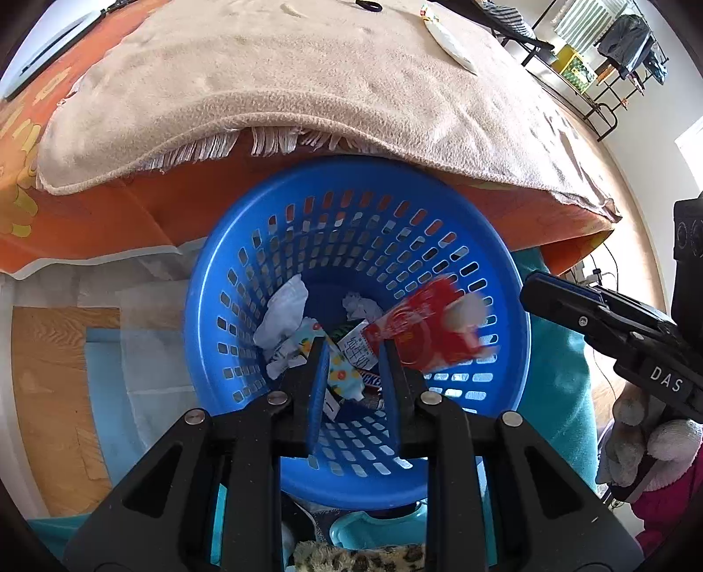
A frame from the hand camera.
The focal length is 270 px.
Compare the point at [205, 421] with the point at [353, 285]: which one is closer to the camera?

Of the point at [205, 421] and the point at [353, 285], the one in front from the camera's view is the point at [205, 421].

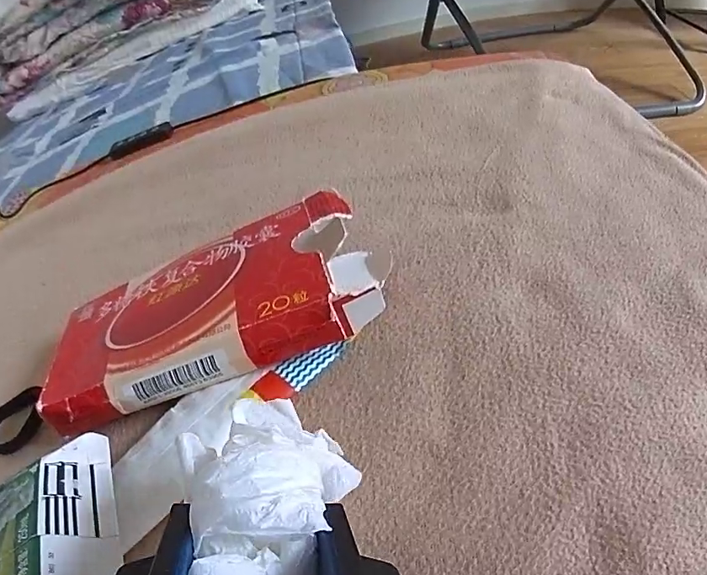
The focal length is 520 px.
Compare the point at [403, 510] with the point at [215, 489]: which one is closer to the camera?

Of the point at [403, 510] and the point at [215, 489], the one in front from the camera's view is the point at [215, 489].

